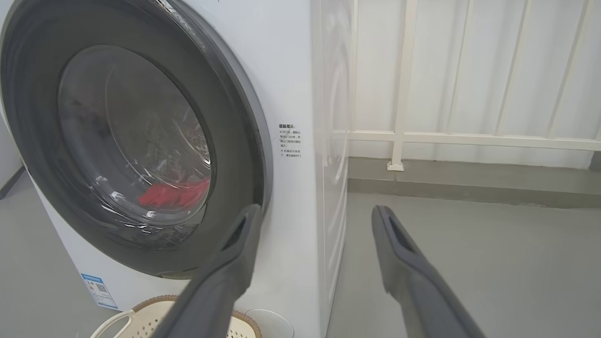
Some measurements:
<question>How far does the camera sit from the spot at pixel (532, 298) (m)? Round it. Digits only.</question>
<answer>0.63</answer>
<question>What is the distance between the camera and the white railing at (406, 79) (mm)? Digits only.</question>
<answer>1014</answer>
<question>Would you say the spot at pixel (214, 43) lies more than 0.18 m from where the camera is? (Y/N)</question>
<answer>Y</answer>
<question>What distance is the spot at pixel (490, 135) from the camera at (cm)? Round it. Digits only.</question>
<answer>105</answer>
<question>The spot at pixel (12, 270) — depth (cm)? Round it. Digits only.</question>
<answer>86</answer>
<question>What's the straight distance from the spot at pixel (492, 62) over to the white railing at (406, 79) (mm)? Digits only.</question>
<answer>329</answer>
